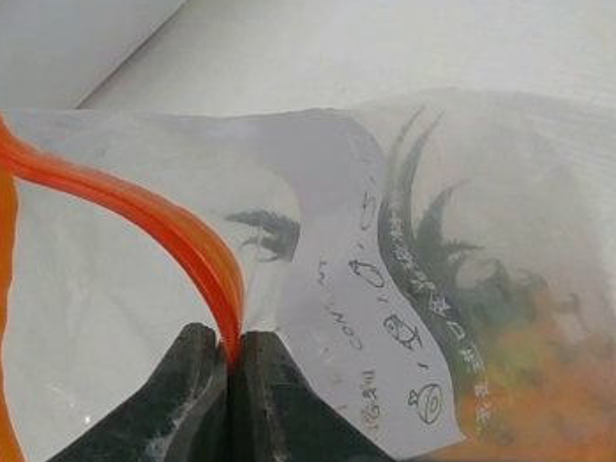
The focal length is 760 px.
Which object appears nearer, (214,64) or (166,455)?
(166,455)

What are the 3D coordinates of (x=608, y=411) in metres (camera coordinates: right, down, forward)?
(0.127, 0.077, 0.332)

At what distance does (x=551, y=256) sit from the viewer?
36.1 cm

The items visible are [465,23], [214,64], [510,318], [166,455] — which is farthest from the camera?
[214,64]

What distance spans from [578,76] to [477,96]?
0.160ft

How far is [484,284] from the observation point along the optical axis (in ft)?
1.17

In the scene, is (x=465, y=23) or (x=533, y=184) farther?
(x=465, y=23)

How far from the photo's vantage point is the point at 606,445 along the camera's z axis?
32.5cm

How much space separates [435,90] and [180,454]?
1.171ft

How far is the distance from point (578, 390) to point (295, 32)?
260 millimetres

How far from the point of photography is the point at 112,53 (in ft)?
1.61

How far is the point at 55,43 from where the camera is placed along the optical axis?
0.45 m

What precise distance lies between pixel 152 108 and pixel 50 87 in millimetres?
67

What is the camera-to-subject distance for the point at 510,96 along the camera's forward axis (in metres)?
0.40

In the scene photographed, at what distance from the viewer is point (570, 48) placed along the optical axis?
39.3 cm

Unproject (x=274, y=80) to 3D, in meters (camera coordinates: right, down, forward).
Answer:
(-0.021, -0.091, 0.463)

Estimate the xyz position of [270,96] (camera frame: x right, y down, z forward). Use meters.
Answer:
(-0.023, -0.081, 0.461)

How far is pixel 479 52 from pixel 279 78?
118 mm

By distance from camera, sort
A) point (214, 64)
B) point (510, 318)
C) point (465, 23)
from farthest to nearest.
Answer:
point (214, 64) → point (465, 23) → point (510, 318)

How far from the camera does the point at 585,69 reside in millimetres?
388

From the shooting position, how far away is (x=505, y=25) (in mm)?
410

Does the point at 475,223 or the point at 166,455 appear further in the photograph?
the point at 475,223

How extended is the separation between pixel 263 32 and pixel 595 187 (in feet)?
0.72
